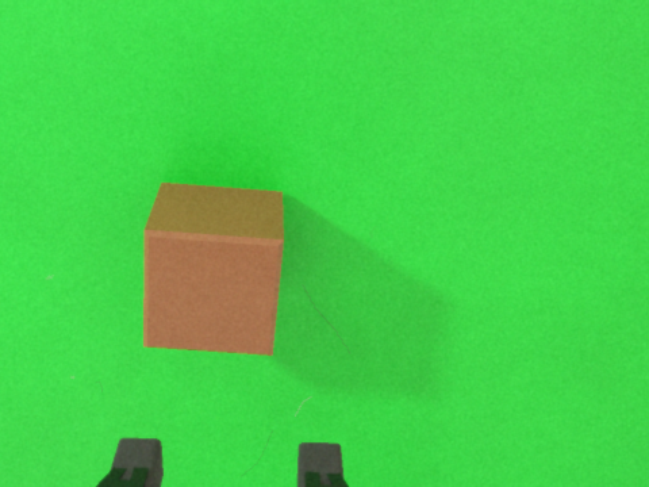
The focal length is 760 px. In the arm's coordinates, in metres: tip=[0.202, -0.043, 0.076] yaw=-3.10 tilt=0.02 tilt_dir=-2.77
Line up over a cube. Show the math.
Cube: at (212, 269)
Where the gripper would land: (240, 323)
Gap right in the image ~ -0.007 m
Gap up in the image ~ 0.017 m
Image right, in the arm's axes = (cos(yaw), sin(yaw)) = (cos(-3.10), sin(-3.10)) = (-0.999, -0.042)
Image up, in the arm's axes = (-sin(yaw), cos(yaw)) = (0.042, -0.999)
Move = gap right * image right + gap up * image up = -0.007 * (-0.999, -0.042) + 0.017 * (0.042, -0.999) = (0.008, -0.017) m
New position = tip + move = (0.202, -0.043) + (0.008, -0.017) = (0.210, -0.060) m
Length of the move = sqrt(0.008**2 + (-0.017)**2) = 0.019 m
Lined up to begin with (within 0.02 m)? 0.019 < 0.02, so yes
